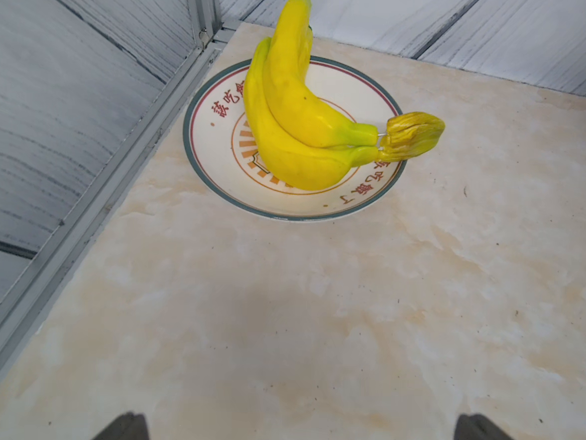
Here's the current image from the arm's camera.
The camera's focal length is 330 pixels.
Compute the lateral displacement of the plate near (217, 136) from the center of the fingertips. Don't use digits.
six centimetres left

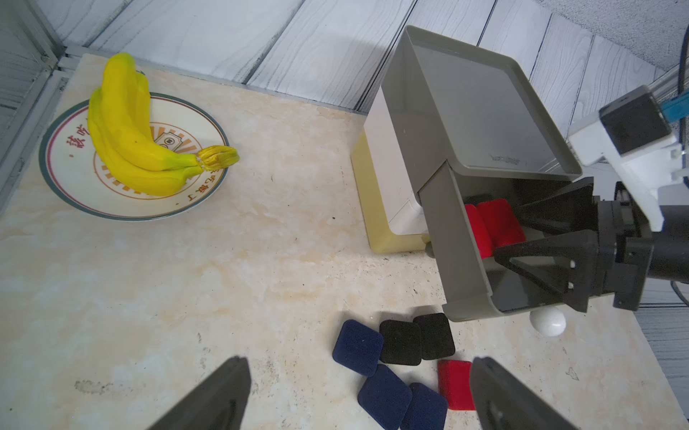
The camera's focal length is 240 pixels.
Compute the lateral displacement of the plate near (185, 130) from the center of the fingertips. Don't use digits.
twenty-five centimetres left

